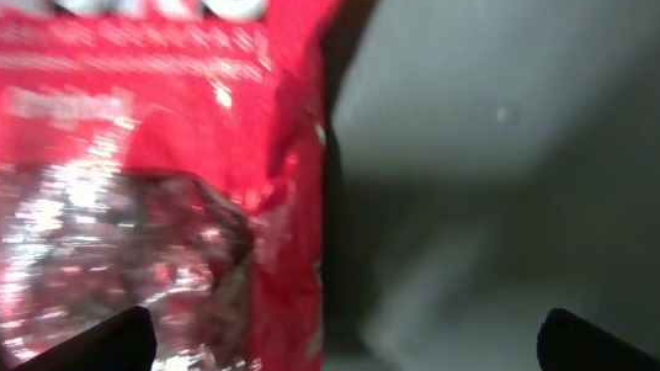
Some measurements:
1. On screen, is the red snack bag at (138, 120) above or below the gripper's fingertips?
In the picture, the red snack bag at (138, 120) is above the gripper's fingertips.
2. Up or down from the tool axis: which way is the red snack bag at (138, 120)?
Shift up.
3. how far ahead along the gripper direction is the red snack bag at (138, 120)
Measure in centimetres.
2.5 centimetres or so.
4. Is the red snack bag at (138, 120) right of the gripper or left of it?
It's left for the red snack bag at (138, 120).
